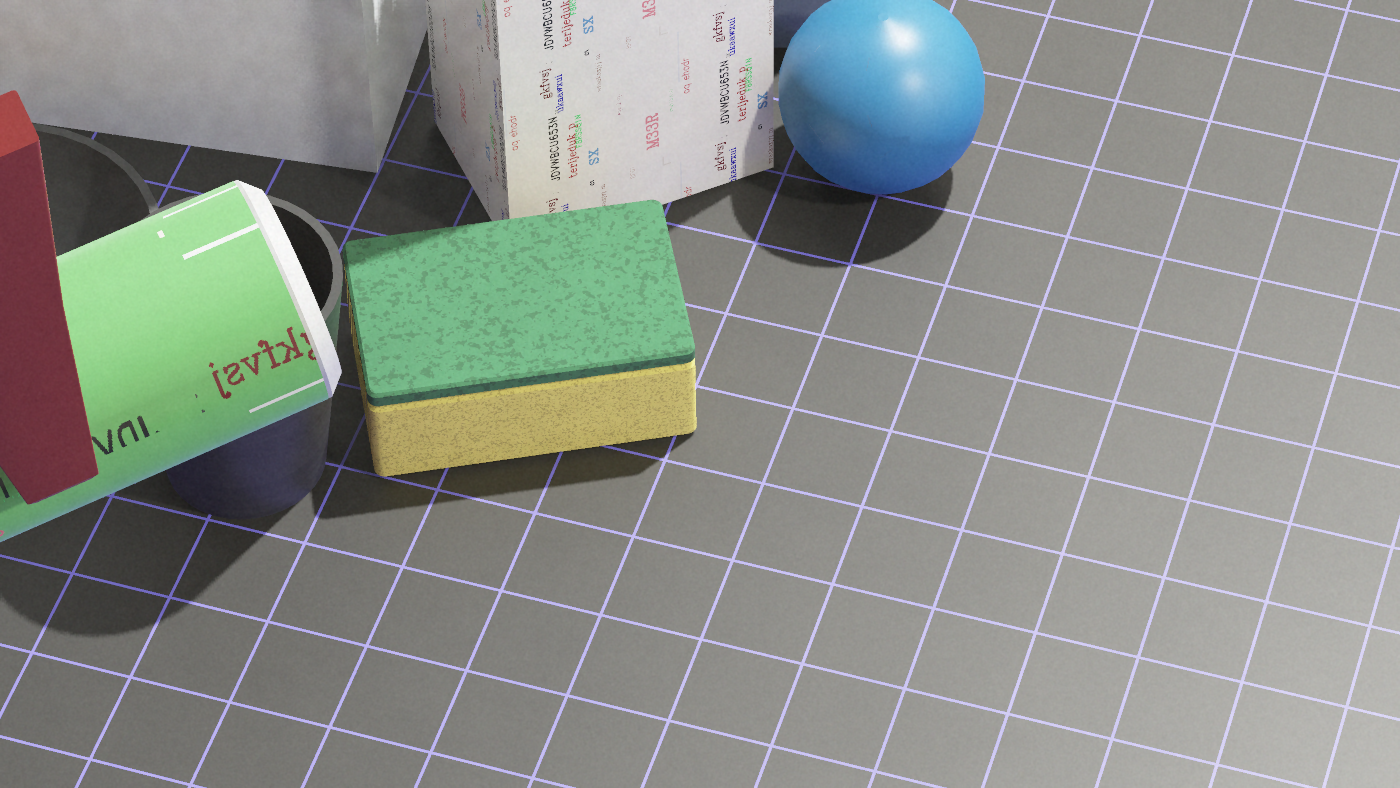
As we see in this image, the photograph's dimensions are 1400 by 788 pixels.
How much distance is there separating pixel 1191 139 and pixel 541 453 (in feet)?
0.827

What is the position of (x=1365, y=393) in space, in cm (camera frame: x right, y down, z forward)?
(21.0, 0.0, 152.7)

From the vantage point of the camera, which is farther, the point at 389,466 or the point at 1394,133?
the point at 1394,133

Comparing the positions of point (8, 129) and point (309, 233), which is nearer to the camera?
point (8, 129)

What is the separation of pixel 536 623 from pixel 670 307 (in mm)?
109

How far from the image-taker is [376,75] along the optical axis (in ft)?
5.156

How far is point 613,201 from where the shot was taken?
1571 mm

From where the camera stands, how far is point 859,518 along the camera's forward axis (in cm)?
149.6

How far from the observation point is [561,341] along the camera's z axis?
149.1 centimetres

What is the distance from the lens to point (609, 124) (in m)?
1.543

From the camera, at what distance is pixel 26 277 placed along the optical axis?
100.3 centimetres

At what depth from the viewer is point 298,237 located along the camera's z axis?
1.474 meters

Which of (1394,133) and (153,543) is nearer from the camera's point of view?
(153,543)

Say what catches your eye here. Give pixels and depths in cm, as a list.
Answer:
- sponge [520, 337]: 149.3 cm

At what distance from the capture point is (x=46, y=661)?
4.803 ft

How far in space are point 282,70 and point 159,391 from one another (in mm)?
523

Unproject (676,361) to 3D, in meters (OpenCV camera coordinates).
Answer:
(-0.007, -0.010, 1.490)

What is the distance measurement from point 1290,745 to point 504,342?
27.0 cm
